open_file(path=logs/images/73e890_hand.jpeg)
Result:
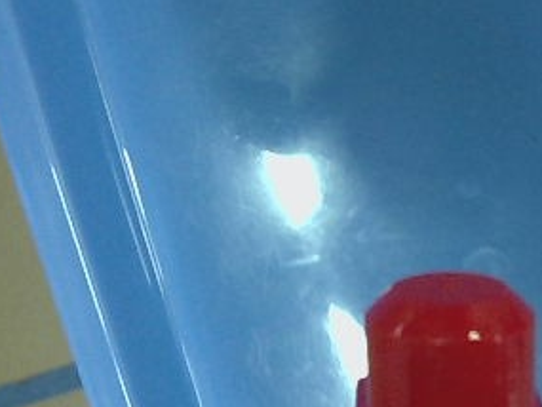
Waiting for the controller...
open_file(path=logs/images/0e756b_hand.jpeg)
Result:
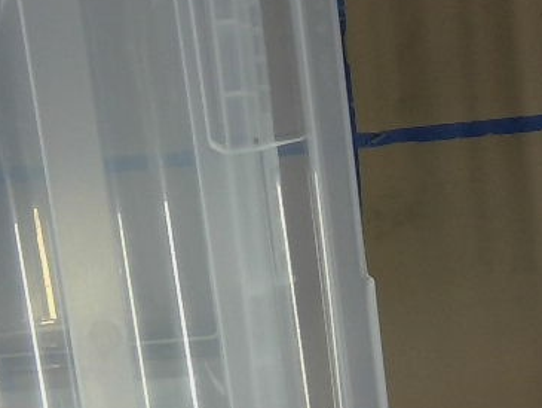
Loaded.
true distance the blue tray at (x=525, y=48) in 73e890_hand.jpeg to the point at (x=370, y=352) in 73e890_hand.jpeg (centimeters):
17.0
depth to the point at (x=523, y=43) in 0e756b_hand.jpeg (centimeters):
42.6
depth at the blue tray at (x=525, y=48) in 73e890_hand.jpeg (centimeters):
27.4
